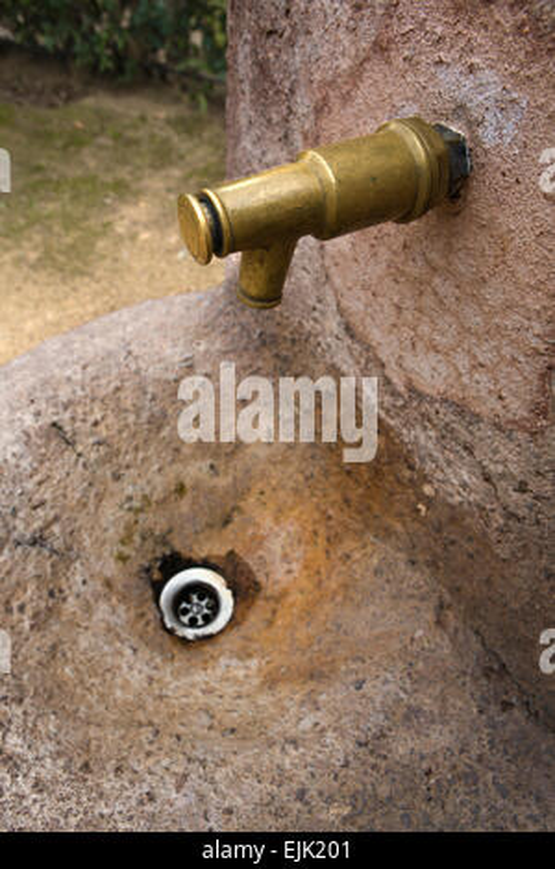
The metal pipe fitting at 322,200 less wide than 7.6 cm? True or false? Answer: True
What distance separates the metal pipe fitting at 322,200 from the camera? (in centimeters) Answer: 57.2 cm, roughly.
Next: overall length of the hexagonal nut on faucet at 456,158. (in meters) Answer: Probably 0.035 m.
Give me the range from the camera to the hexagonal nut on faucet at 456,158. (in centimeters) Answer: 60.0 cm or so.
